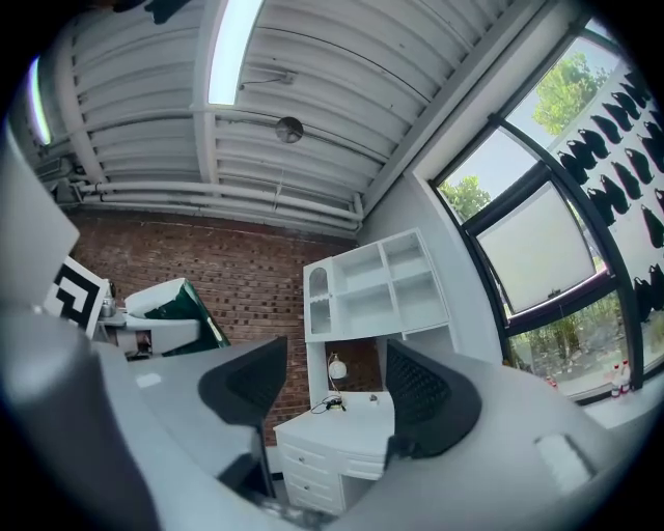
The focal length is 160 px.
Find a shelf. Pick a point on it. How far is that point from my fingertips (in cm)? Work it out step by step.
Where the fingertips would meet: pixel (324, 337), depth ≈ 10.7 cm
Shelf: pixel (379, 285), depth ≈ 101.7 cm
Forward = object depth - fingertip depth = 101.7 - 10.7 = 91.0 cm
Right of the fingertips ≈ 30.6 cm
Down from the fingertips ≈ 9.3 cm
Total distance = √(forward² + right² + down²) = √(91.0² + 30.6² + 9.3²) = 96.5 cm
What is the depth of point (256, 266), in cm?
144.8
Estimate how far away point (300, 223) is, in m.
1.72
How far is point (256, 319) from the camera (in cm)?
123.8
